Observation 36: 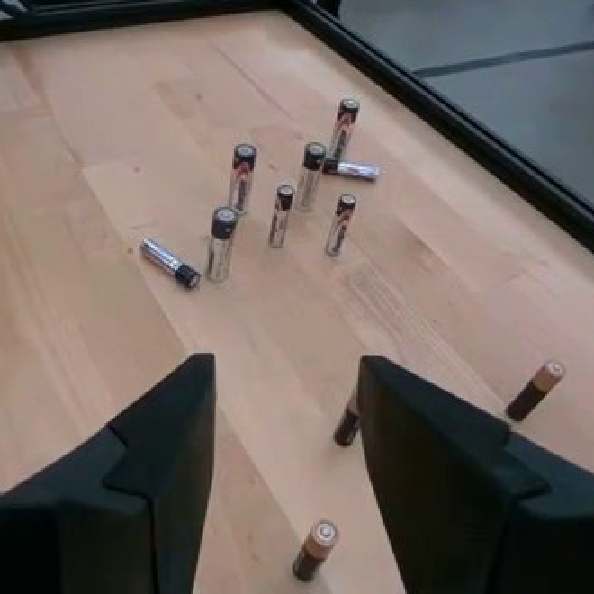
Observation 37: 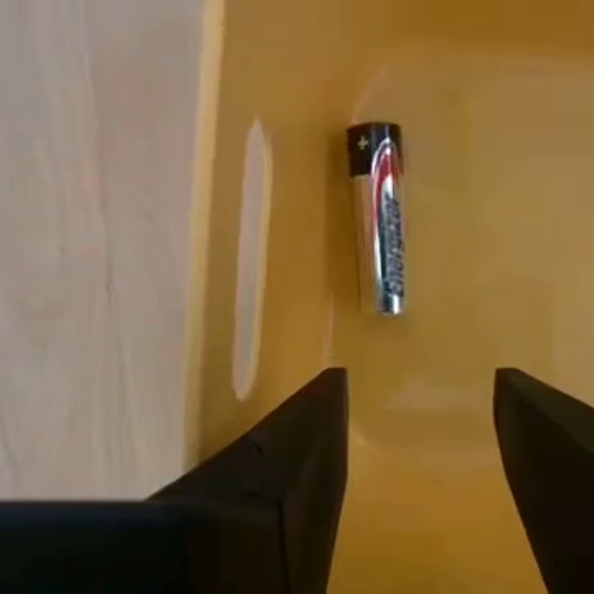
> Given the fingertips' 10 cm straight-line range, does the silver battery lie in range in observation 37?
yes
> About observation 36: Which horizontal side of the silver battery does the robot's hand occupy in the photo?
right
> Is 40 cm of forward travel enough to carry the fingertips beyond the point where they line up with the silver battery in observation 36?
yes
